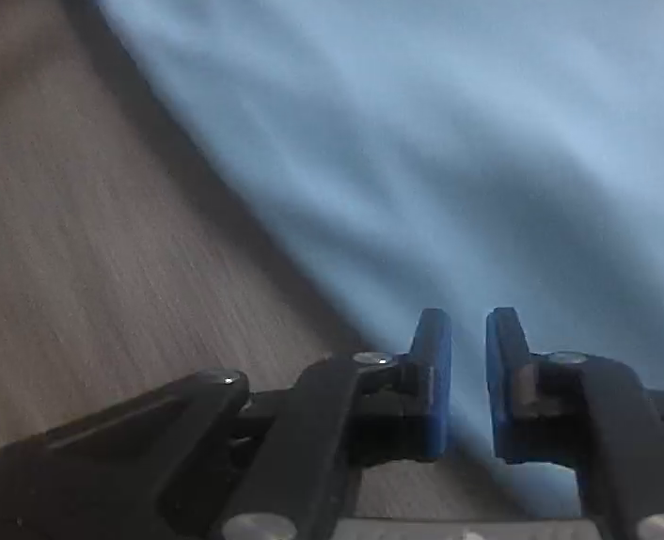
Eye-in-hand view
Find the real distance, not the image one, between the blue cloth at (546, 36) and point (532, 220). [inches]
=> It comes to 2.7 in.
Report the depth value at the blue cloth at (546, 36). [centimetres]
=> Close to 21.9 cm.
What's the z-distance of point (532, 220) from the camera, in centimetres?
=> Estimated at 19.6 cm.
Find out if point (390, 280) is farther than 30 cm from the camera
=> no
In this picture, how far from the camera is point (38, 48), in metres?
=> Close to 0.247 m.
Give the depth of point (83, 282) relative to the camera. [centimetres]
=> I'd estimate 21.0 cm.
